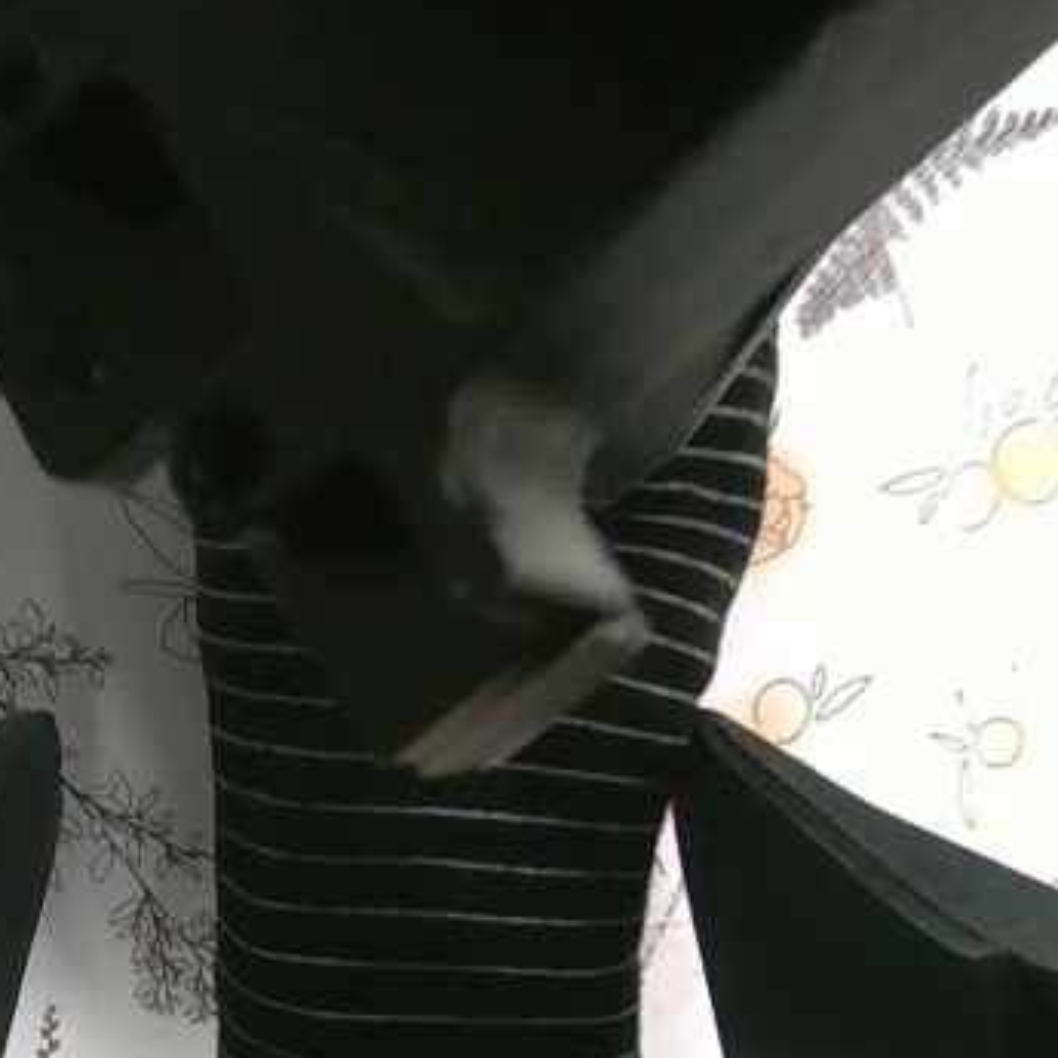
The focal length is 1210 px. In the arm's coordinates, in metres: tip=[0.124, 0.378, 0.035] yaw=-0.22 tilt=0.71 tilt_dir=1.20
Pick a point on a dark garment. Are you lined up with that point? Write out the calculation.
Dark garment: at (424, 933)
Spot straight below the gripper: (364, 742)
Offset right in the image ≈ 0.002 m
Offset up in the image ≈ -0.010 m
Image right, in the arm's axes = (cos(yaw), sin(yaw)) = (cos(-0.22), sin(-0.22)) = (0.976, -0.218)
Image up, in the arm's axes = (-sin(yaw), cos(yaw)) = (0.218, 0.976)
Move = offset right * image right + offset up * image up = 0.002 * (0.976, -0.218) + (-0.010) * (0.218, 0.976) = (0.000, -0.010) m
New position = tip + move = (0.124, 0.378) + (0.000, -0.010) = (0.124, 0.368) m
Distance to move = sqrt(0.000^2 + (-0.010)^2) = 0.010 m
Lined up (within 0.02 m)? 0.010 < 0.02, so yes
